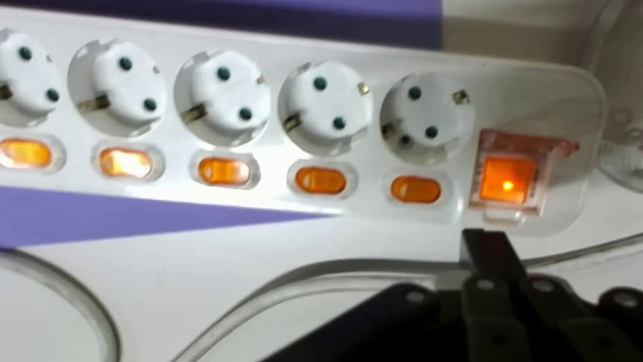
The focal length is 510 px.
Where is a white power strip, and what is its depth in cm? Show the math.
Position in the image: (333, 128)
Endpoints: (263, 207), (280, 37)
Size in the image = √((280 - 263)² + (207 - 37)²) = 171 px
Physical size ≈ 7.3 cm
Depth = focal length · physical size / size in the image = 510 · 7.3 / 171 = 21.8 cm
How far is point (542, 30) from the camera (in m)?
0.239
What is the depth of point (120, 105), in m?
0.224
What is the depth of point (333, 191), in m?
0.224
